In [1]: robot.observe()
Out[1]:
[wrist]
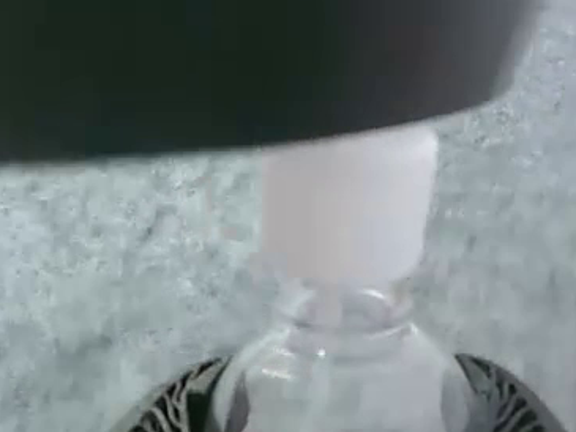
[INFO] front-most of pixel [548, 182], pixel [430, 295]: Pixel [430, 295]
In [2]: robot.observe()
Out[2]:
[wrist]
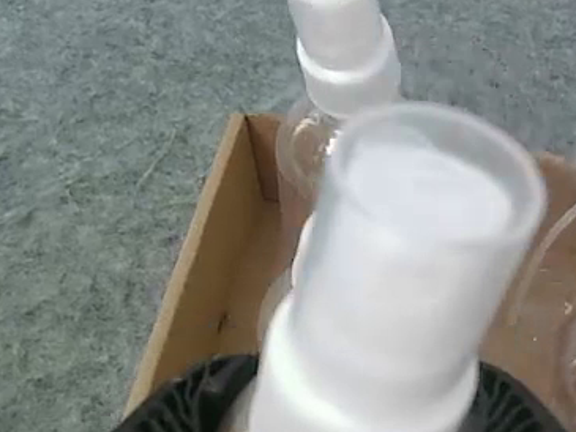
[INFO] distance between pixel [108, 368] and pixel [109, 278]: 3.5 cm
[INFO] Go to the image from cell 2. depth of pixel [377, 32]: 15.4 cm
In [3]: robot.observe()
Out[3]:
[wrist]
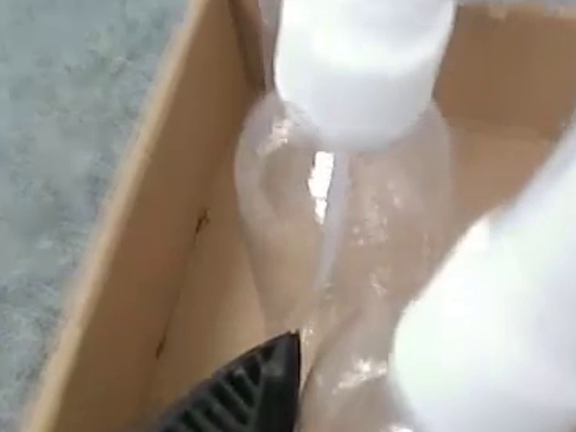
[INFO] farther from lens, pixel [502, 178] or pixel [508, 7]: Pixel [502, 178]
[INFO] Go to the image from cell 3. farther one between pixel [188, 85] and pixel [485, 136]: Pixel [485, 136]
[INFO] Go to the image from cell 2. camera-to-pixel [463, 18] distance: 35.1 cm
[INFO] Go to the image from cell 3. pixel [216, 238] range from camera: 22.3 cm
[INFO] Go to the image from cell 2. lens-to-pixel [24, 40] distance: 34.3 cm
